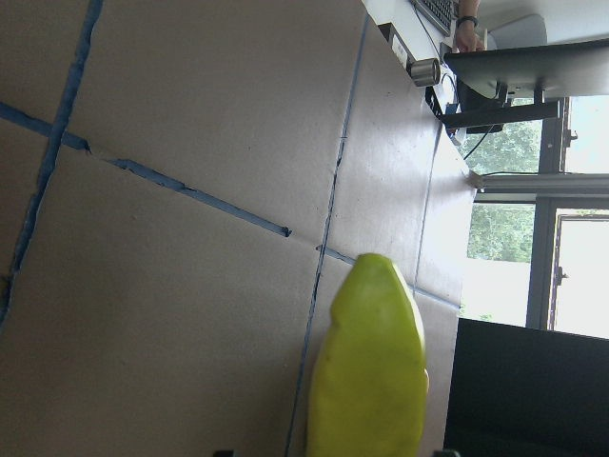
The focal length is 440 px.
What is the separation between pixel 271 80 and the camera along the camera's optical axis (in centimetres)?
53.1

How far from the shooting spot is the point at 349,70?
0.68 metres

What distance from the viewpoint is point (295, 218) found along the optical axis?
58.8cm

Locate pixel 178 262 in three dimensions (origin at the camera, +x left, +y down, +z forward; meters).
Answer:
(0.123, 0.030, 0.430)

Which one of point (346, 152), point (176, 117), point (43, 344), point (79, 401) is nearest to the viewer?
point (43, 344)

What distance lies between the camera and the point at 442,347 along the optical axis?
1172mm

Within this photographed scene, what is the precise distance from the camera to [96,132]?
1.160 feet

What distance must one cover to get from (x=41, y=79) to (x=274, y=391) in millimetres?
432

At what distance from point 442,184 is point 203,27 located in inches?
31.80

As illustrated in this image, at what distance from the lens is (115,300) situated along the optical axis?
0.38 meters

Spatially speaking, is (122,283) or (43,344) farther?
(122,283)

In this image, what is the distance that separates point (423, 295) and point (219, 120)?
721 mm

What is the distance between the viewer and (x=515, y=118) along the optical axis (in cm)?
112.0

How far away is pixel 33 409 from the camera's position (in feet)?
1.06

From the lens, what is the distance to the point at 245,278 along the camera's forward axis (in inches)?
20.14

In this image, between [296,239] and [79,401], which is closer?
[79,401]

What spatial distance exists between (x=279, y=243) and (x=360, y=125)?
27.7 cm

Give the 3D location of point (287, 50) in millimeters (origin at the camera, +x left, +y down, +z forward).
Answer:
(21, -225, 554)

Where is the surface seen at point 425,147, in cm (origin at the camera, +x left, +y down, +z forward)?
(-27.0, -18.7, 98.9)

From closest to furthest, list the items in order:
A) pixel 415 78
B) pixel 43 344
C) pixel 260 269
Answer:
pixel 43 344 → pixel 260 269 → pixel 415 78

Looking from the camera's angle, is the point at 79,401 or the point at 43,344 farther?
the point at 79,401

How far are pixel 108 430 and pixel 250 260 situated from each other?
222 millimetres

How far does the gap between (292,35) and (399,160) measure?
38.3 cm
